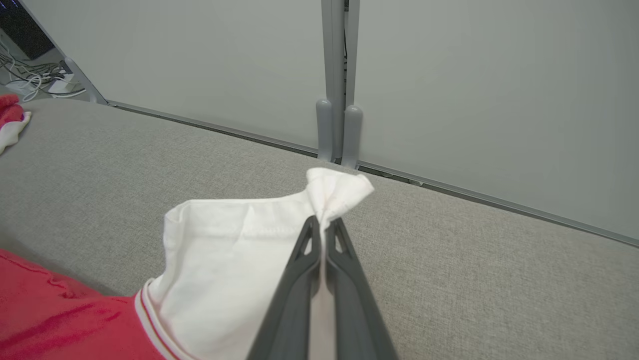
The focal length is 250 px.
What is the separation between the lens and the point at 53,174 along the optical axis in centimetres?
30.9

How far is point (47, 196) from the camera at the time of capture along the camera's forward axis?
28.6 cm

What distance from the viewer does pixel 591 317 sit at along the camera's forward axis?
0.563ft
